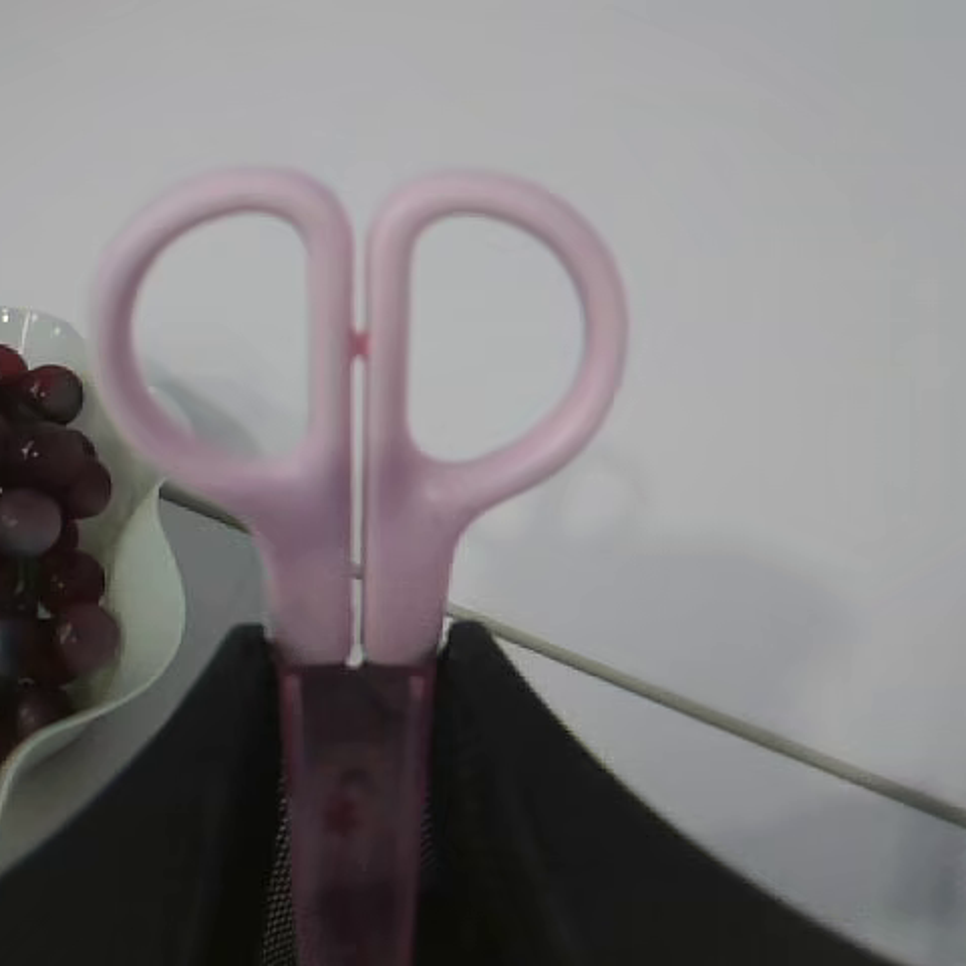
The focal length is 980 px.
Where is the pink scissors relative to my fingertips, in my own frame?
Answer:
right: 0.0 cm, down: 0.1 cm, back: 1.2 cm
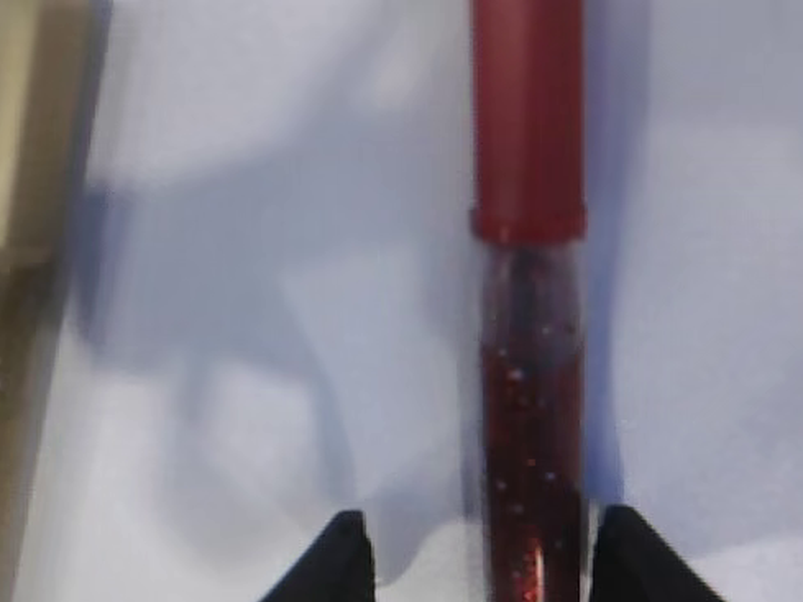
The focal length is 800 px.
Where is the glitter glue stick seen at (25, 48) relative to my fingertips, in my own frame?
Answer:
left: 5.0 cm, up: 6.8 cm, back: 0.3 cm
